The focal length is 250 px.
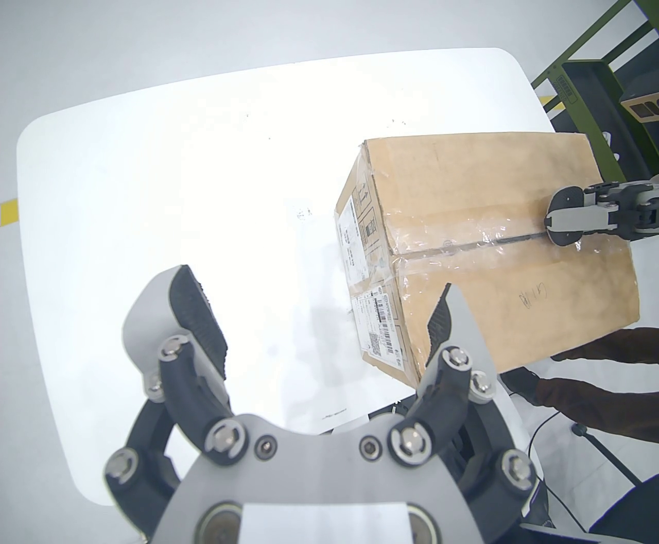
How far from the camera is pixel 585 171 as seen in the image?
0.273 meters

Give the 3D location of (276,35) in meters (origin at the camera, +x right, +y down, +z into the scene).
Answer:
(-0.222, -1.193, 1.158)

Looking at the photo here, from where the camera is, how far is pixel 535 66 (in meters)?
1.412

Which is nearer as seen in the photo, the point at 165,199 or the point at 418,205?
the point at 418,205

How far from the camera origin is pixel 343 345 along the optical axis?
0.364 meters

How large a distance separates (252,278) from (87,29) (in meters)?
1.732

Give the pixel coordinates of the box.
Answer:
(479, 242)

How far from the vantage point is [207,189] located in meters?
0.371

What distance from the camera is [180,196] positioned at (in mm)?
363

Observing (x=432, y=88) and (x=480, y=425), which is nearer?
(x=480, y=425)

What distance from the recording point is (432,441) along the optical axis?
63mm

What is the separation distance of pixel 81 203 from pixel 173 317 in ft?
1.354

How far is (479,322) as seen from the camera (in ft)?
0.740

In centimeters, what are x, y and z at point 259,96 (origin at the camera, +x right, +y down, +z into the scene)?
(-10.3, -30.3, 40.5)

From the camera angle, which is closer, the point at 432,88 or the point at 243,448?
the point at 243,448

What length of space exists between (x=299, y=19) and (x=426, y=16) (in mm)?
779

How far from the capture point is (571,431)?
1.058 m

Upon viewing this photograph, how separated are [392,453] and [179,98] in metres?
0.525
